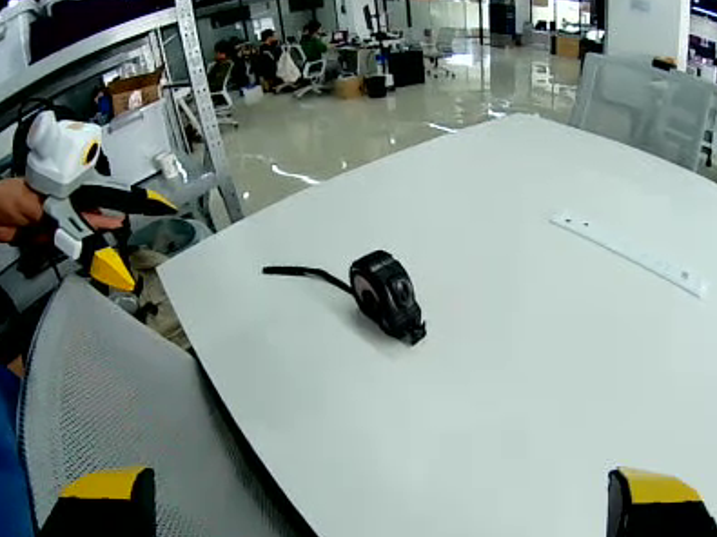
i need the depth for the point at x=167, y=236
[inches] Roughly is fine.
55 in.

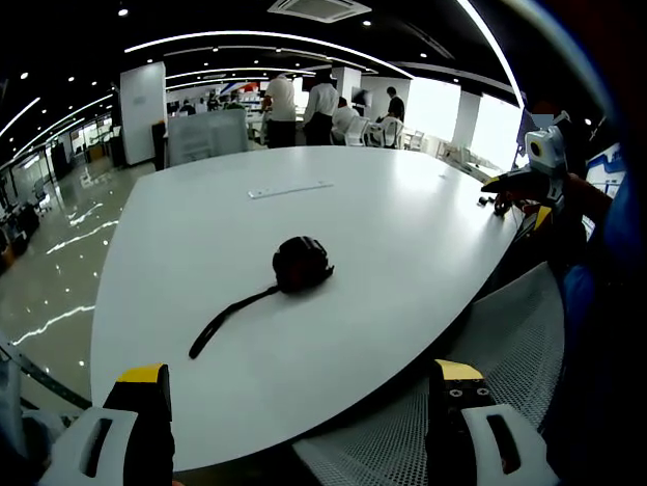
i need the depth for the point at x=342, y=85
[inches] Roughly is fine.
194 in.

